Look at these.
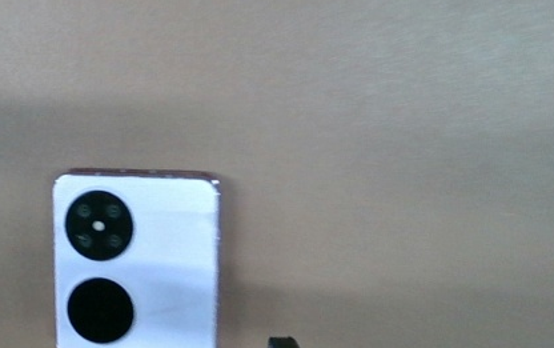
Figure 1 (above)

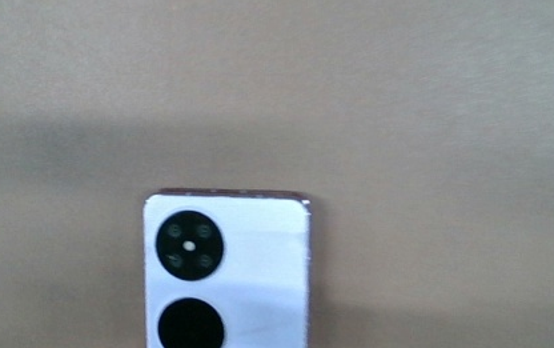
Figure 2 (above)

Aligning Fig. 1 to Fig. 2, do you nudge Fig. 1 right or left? right
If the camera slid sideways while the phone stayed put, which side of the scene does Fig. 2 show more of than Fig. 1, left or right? left
